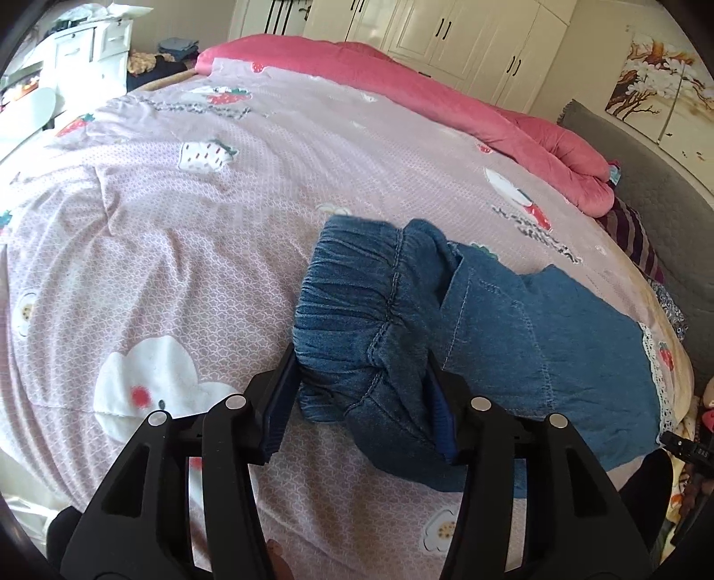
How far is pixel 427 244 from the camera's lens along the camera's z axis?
14.4 centimetres

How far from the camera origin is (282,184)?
0.23m

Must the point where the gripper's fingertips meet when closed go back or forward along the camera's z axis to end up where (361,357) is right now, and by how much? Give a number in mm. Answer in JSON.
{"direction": "back", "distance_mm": 32}

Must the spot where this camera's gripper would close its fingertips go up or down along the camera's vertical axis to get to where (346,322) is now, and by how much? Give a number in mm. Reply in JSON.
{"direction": "up", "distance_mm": 20}

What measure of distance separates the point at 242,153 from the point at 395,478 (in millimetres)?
299

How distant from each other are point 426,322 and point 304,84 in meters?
0.61

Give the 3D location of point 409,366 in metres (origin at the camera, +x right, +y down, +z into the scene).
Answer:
(0.020, 0.031, 0.100)

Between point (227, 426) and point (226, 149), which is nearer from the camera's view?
point (227, 426)

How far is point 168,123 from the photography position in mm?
253

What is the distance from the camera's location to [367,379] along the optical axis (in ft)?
0.32

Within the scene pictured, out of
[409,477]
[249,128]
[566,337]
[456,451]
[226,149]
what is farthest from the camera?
[249,128]

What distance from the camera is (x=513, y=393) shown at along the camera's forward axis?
13.7cm

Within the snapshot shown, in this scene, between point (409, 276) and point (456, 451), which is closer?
point (456, 451)

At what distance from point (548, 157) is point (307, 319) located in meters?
0.93

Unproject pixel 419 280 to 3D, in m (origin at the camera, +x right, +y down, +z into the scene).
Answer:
(0.030, -0.002, 0.127)

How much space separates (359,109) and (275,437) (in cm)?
54.2

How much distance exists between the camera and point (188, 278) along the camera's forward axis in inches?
5.33

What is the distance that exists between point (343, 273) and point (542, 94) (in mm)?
3292

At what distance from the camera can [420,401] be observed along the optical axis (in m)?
0.09

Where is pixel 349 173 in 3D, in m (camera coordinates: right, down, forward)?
(-0.008, -0.120, 0.280)

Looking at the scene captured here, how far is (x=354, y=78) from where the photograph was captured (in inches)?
21.41

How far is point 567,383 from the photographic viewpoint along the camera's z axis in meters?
0.15

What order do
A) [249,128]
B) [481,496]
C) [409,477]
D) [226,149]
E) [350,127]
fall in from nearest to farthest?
[481,496] < [409,477] < [226,149] < [249,128] < [350,127]

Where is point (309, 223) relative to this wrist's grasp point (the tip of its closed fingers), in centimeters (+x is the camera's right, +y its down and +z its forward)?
(-3.6, -8.1, 7.3)

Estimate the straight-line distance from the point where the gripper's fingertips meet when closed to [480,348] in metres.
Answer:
0.07

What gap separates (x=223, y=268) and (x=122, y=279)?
0.220 feet
